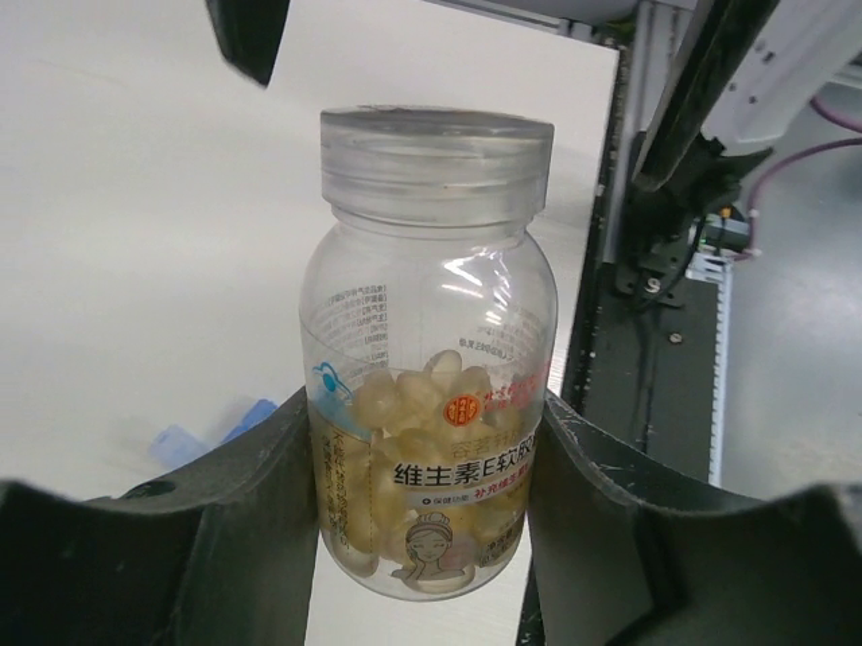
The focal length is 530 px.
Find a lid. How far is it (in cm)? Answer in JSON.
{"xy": [423, 167], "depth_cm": 8.1}
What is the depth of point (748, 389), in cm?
48.8
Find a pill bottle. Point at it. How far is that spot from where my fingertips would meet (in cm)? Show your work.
Where the fingertips would meet: pixel (429, 389), depth ≈ 14.9 cm
Pill bottle: pixel (428, 299), depth ≈ 9.2 cm
Forward = object depth - fingertip depth = 9.2 - 14.9 = -5.7 cm
Right of the fingertips ≈ 0.1 cm
Down from the fingertips ≈ -2.2 cm
Straight-line distance = sqrt(forward^2 + right^2 + down^2) = sqrt((-5.7)^2 + 0.1^2 + (-2.2)^2) = 6.1 cm
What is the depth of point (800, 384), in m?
0.494
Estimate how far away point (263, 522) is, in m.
0.082
